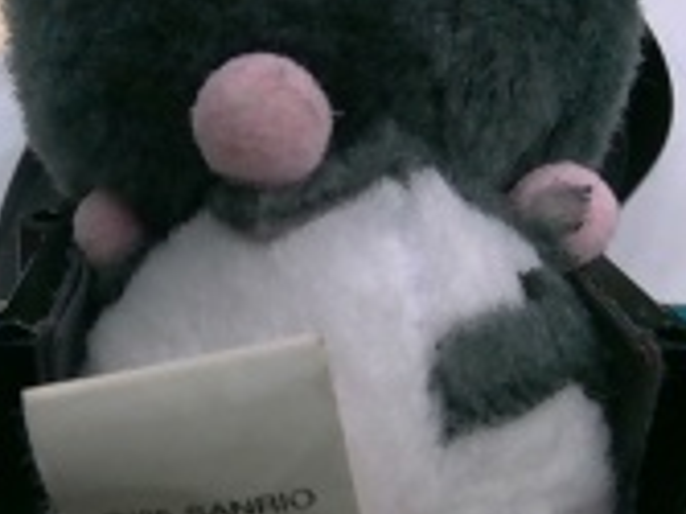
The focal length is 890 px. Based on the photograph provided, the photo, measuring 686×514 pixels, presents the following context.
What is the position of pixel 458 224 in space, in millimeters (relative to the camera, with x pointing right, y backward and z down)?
(9, -76, -3)

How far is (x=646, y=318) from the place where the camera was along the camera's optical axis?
0.09 meters

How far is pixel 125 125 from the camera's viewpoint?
7.9cm

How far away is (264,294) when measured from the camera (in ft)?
0.23

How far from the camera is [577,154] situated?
0.09m

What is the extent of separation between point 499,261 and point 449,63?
0.056 feet

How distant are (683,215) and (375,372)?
342mm

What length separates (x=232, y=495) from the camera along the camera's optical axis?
66 mm

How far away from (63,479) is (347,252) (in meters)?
0.03

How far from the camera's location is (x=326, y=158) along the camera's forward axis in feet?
0.24

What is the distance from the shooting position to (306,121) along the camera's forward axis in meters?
0.07

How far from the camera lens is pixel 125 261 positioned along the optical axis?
8.3 cm

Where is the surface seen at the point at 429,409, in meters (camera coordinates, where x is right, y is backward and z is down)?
(0.006, -0.071, 0.012)

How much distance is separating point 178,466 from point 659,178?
356 mm

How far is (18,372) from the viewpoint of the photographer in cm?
7.8

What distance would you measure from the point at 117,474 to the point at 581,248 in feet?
0.15

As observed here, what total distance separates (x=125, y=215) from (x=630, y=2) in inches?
2.02

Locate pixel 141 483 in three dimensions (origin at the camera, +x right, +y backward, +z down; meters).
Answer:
(-0.015, -0.066, 0.017)
